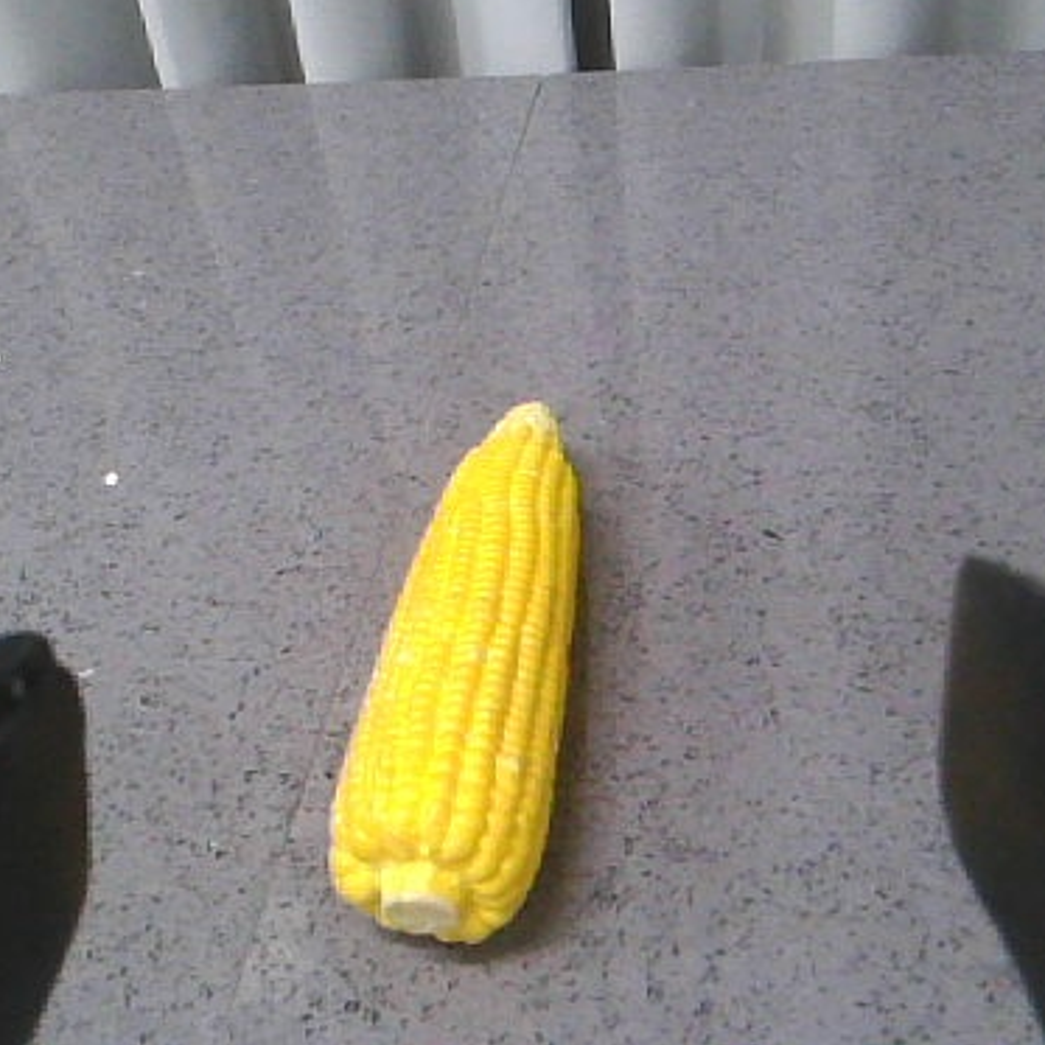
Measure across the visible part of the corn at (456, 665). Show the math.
Real span ≈ 4.9 cm
Edges: (380, 650), (569, 688)
Span in pixels = √((569 - 380)² + (688 - 650)²) = 193 px
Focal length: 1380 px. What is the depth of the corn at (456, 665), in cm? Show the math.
Distance from the camera = focal length · real span / span in pixels = 1380 · 4.9 / 193 = 35.0 cm
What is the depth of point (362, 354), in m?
0.541
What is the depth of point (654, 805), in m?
0.354
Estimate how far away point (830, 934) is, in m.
0.320
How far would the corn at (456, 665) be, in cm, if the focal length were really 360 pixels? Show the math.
Distance from the camera = focal length · real span / span in pixels = 360 · 4.9 / 193 = 9.1 cm
